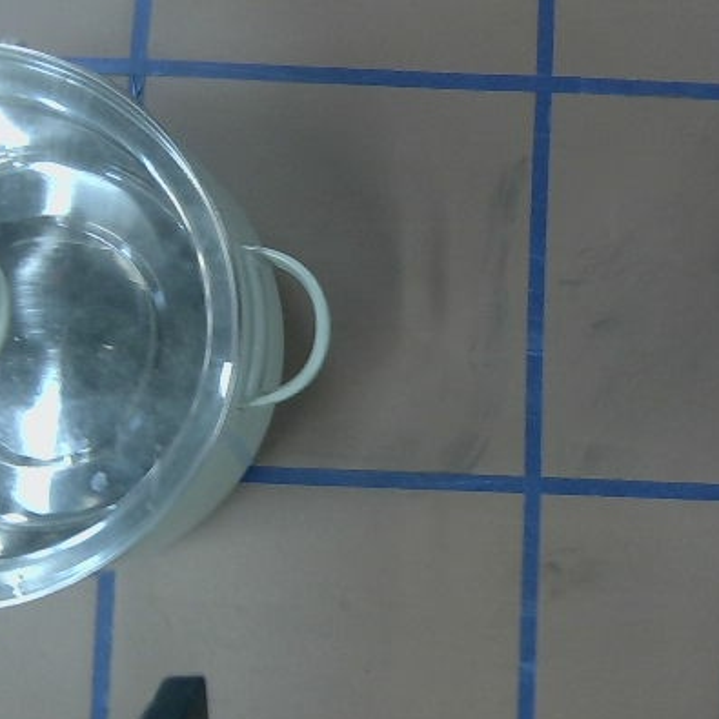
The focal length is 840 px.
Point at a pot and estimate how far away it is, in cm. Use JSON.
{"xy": [46, 334], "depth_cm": 40.8}
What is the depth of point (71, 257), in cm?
41.3
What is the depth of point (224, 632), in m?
0.484
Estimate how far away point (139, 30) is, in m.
0.501
